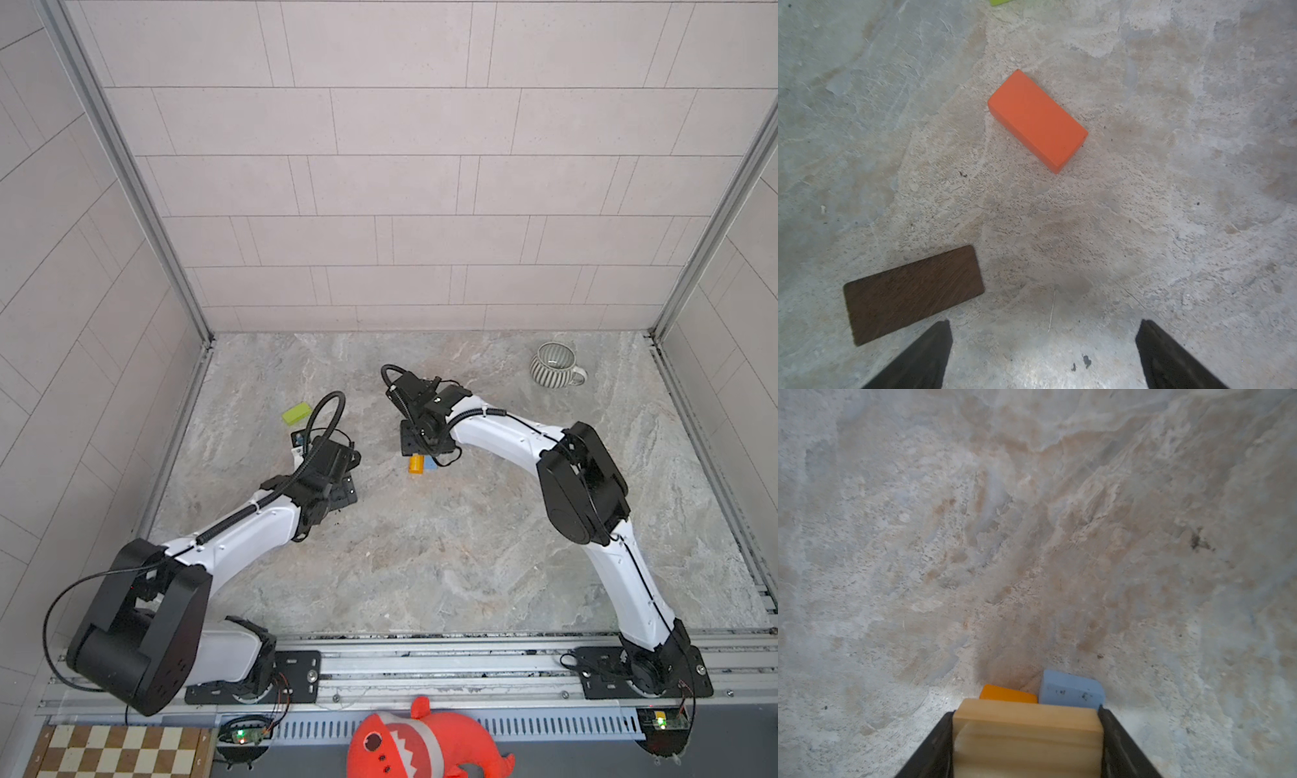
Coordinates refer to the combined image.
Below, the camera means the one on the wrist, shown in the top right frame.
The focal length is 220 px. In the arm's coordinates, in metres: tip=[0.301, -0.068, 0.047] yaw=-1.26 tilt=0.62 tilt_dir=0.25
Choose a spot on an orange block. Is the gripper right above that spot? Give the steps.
Orange block: at (1036, 121)
Spot straight below the gripper: (1039, 305)
Error right in the image ≈ -0.002 m
Error up in the image ≈ 0.106 m
Image right, in the arm's axes = (cos(yaw), sin(yaw)) = (cos(-1.26), sin(-1.26)) = (0.306, -0.952)
Image up, in the arm's axes = (-sin(yaw), cos(yaw)) = (0.952, 0.306)
Move = error right × image right + error up × image up = -0.002 × (0.306, -0.952) + 0.106 × (0.952, 0.306) = (0.100, 0.034) m
Goal = tip + move = (0.301, -0.068) + (0.100, 0.034) = (0.401, -0.034) m
Length of the move = √(0.100² + 0.034²) = 0.106 m
Lined up (within 0.02 m)? 0.106 ≥ 0.02, so no
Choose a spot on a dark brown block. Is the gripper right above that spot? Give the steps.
Dark brown block: at (914, 294)
Spot straight below the gripper: (1039, 305)
Error right in the image ≈ -0.069 m
Error up in the image ≈ 0.010 m
Image right, in the arm's axes = (cos(yaw), sin(yaw)) = (cos(-1.26), sin(-1.26)) = (0.306, -0.952)
Image up, in the arm's axes = (-sin(yaw), cos(yaw)) = (0.952, 0.306)
Move = error right × image right + error up × image up = -0.069 × (0.306, -0.952) + 0.010 × (0.952, 0.306) = (-0.012, 0.069) m
Goal = tip + move = (0.301, -0.068) + (-0.012, 0.069) = (0.289, 0.001) m
Length of the move = √((-0.012)² + 0.069²) = 0.070 m
Lined up (within 0.02 m)? 0.070 ≥ 0.02, so no
